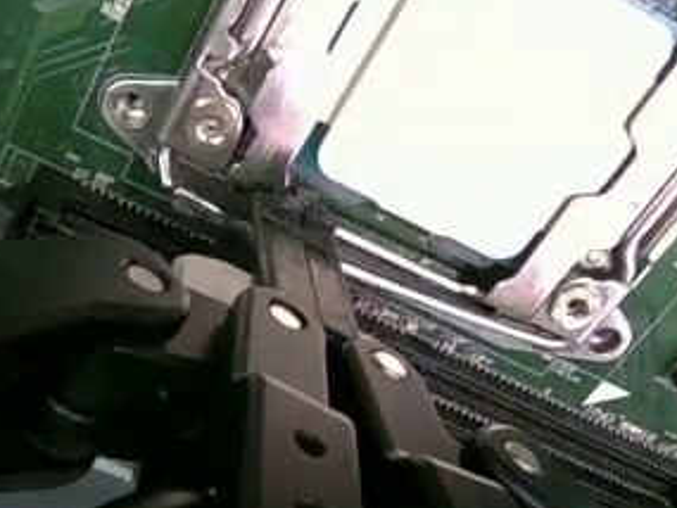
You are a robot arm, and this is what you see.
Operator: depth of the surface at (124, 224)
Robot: 15.6 cm
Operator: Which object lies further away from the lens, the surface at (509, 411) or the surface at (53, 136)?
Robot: the surface at (509, 411)
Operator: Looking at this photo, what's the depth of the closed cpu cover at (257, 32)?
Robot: 14.0 cm
